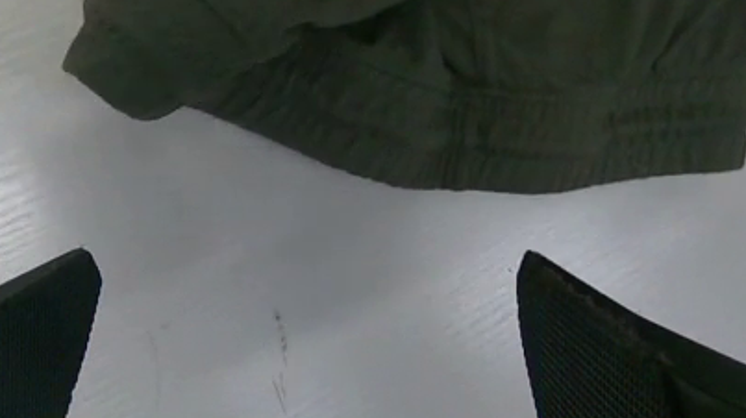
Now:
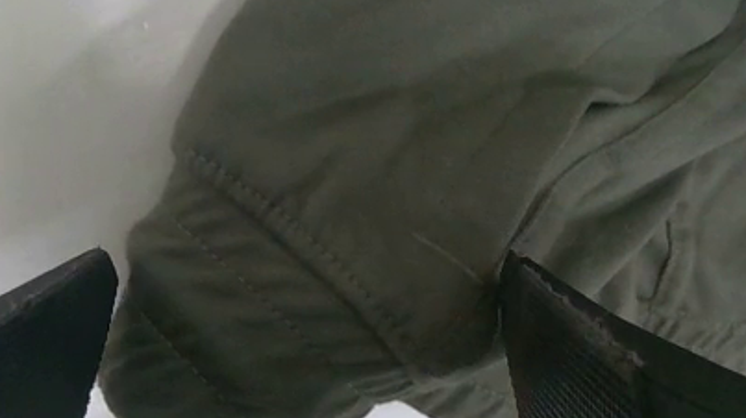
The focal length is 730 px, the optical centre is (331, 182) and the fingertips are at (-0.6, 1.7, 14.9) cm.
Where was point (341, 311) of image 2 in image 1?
[207, 12]
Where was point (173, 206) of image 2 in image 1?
out of view
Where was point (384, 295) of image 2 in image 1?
[231, 4]
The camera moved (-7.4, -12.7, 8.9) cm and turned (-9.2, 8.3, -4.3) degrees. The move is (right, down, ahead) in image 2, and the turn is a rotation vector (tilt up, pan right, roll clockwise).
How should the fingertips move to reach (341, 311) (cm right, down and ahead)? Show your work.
Match in image 1: (207, 12)
Lens distortion: small
With the camera's turn undone = (207, 12) rotated by (9.2, -8.3, 4.3) degrees = (104, -141)
Parallax in y = -141 - 311 = -452 px
Pixels from centre = -141 - 182 = -323 px
Depth = (focal length * move down - pixels from centre * move ahead) / parallax = (730 * (-12.7) - (-323) * 8.9) / (-452) = (-9271 - (-2874.7)) / (-452) = -6396.3 / (-452) = 14.2 cm
Right of the camera = (x - centre x) * depth / focal length = (341 - 331) * 14.2 / 730 = 0.2 cm
Down from the camera = (y - centre y) * depth / focal length = (311 - 182) * 14.2 / 730 = 2.5 cm
From the fingertips = (right, down, depth) - fingertips = (0.2, 2.5, 14.2) - (-0.6, 1.7, 14.9) = (0.8, 0.8, -0.7) cm
Between the fingers? yes
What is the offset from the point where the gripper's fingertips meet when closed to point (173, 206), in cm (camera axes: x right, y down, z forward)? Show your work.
Match in image 1: out of view, so can't triangulate
Depth: about 15.7 cm
Right of the camera = (x - centre x) * depth / focal length = (173 - 331) * 15.7 / 730 = -3.4 cm
Down from the camera = (y - centre y) * depth / focal length = (206 - 182) * 15.7 / 730 = 0.5 cm
From the fingertips = (right, down, depth) - fingertips = (-3.4, 0.5, 15.7) - (-0.6, 1.7, 14.9) = (-2.8, -1.2, 0.8) cm
Between the fingers? maybe
